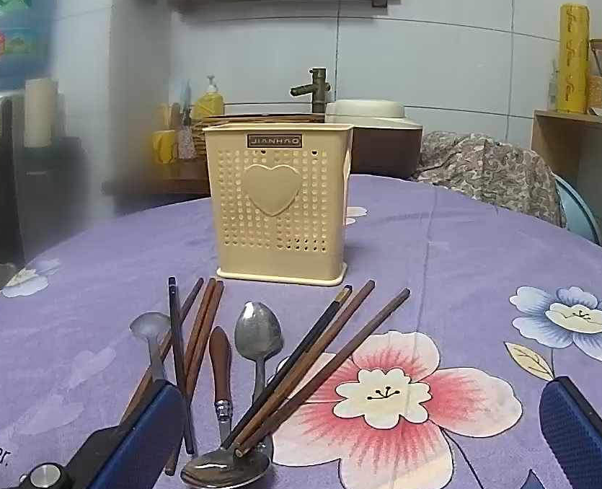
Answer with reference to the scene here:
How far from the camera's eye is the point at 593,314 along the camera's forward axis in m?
0.355

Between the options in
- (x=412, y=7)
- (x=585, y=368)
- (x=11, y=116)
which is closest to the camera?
(x=585, y=368)

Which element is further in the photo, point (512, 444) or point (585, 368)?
point (585, 368)

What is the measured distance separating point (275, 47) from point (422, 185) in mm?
867

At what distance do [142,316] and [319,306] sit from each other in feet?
0.533

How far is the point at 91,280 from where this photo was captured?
17.91 inches

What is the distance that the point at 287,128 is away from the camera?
0.397 metres

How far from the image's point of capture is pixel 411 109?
4.614 feet

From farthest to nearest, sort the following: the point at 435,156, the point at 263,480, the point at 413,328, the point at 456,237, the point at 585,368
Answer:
1. the point at 435,156
2. the point at 456,237
3. the point at 413,328
4. the point at 585,368
5. the point at 263,480

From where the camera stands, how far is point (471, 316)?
0.369 m

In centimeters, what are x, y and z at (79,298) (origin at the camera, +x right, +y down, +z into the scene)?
(-22.9, 5.3, 41.4)

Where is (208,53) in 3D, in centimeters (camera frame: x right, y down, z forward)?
(-33.5, -65.7, 142.2)

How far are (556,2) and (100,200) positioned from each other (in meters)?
1.635

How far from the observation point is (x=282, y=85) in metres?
1.431

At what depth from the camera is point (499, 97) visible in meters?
1.350

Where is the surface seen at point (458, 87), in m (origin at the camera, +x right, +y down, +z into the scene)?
(0.518, -0.534, 1.360)

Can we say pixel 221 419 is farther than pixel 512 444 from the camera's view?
Yes

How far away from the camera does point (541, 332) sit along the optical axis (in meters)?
0.335

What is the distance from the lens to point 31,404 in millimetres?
254

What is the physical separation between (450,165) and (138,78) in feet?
3.139

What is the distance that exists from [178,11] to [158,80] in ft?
0.884

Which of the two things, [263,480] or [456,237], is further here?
[456,237]

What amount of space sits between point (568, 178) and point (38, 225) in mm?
1707
